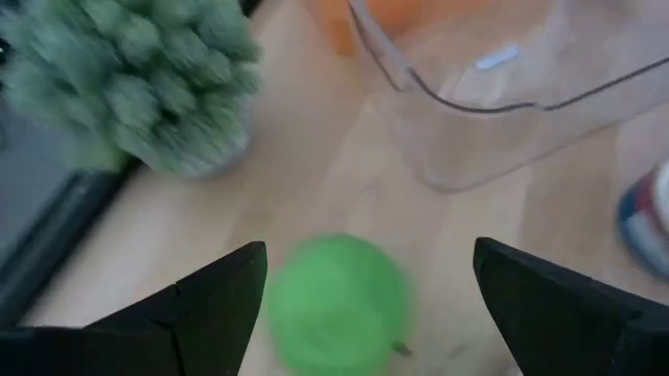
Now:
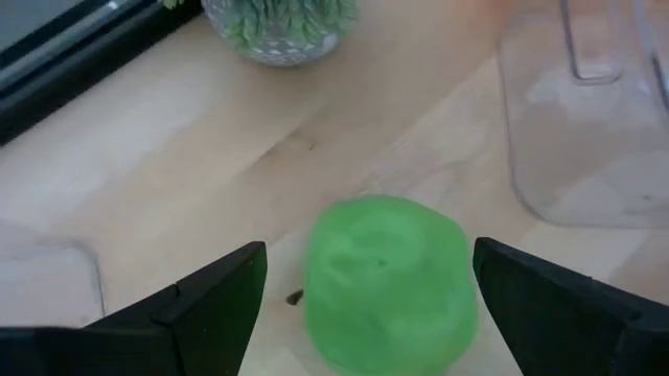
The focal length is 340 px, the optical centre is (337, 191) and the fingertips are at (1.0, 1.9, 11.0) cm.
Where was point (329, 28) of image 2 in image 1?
[238, 132]
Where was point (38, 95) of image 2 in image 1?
[51, 257]
